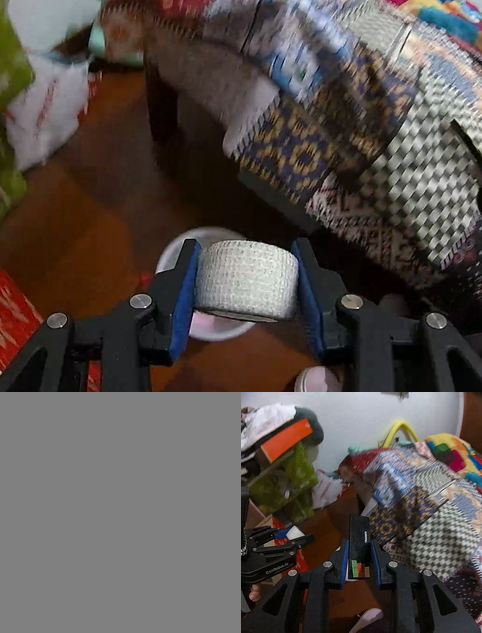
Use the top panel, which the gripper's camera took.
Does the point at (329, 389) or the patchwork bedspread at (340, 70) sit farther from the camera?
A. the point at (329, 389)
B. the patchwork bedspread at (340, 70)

A

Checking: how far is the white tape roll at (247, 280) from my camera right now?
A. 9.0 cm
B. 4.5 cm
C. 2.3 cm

A

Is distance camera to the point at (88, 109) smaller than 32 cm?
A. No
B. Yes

A

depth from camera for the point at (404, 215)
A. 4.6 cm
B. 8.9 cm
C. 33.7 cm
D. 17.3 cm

C

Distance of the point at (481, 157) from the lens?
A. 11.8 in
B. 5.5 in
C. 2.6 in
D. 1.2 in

A

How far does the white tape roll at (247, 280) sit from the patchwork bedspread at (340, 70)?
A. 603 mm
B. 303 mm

B

